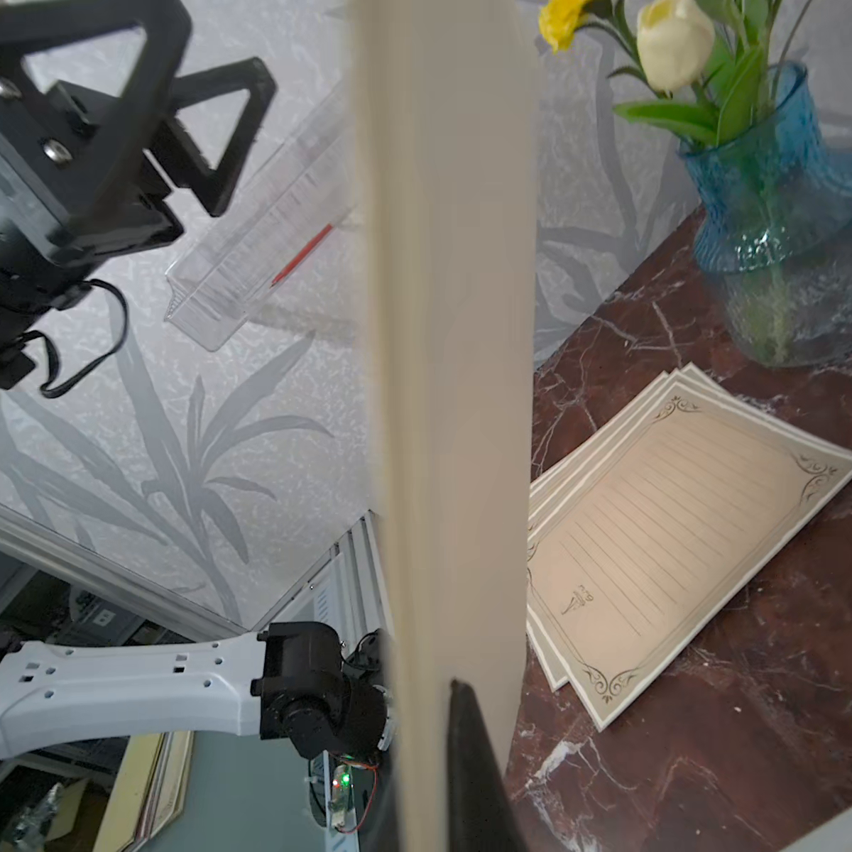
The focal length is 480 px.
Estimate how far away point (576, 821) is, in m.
0.329
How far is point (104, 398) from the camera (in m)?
0.599
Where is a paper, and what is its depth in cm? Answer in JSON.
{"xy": [696, 483], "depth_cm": 41.0}
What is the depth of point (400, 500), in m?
0.069
